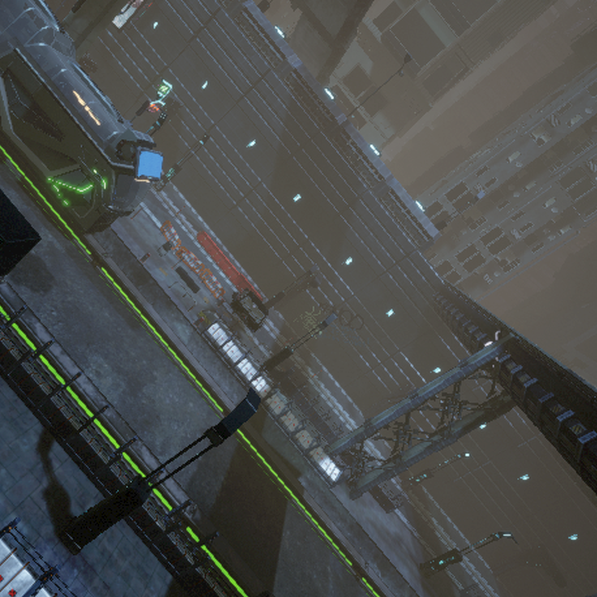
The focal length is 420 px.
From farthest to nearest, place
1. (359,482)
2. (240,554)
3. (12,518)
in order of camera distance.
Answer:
(359,482) > (240,554) > (12,518)

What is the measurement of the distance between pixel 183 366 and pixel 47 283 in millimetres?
7211

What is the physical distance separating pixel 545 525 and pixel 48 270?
143 feet

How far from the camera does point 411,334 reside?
35.7 meters

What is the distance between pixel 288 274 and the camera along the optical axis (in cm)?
3520

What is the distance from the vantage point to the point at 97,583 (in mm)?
9450

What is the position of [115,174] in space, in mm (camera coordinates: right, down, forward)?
(-7990, -5421, 17195)

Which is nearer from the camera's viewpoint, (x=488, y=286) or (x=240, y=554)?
(x=240, y=554)

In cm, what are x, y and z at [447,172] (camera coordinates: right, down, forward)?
(1964, -1695, 5804)

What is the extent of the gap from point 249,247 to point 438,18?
32846 mm

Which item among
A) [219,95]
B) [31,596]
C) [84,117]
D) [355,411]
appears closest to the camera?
[31,596]

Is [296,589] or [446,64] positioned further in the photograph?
[446,64]

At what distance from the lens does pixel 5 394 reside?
1024cm

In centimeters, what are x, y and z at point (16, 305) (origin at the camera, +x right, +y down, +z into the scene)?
(-927, 23, 1273)

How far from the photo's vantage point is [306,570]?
18546 millimetres

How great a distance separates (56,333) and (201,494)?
8.18 m

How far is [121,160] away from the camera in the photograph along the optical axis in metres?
17.0

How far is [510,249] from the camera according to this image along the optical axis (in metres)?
48.5

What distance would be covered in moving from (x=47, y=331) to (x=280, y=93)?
86.4 ft

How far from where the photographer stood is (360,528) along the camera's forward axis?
912 inches

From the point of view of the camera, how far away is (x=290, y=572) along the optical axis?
57.3ft

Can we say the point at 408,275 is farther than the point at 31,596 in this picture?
Yes

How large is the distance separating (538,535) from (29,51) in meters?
49.8
